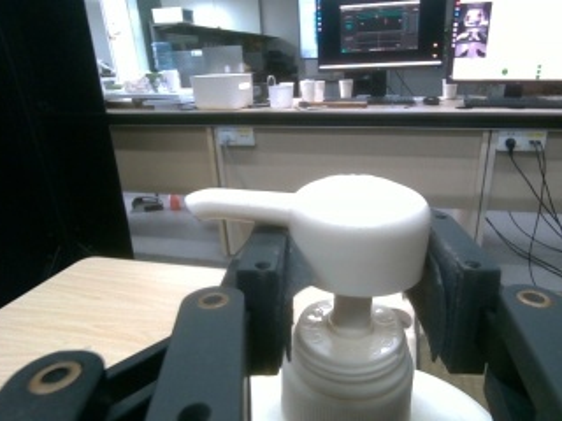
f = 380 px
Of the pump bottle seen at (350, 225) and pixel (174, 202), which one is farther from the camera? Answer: pixel (174, 202)
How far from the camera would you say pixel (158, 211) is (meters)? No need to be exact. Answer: 2.7
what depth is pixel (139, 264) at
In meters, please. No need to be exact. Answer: 0.7
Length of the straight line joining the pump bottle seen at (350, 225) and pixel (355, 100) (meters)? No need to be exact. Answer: 1.9
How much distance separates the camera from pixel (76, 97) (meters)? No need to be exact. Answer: 1.3
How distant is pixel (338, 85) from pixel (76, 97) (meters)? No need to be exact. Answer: 1.3
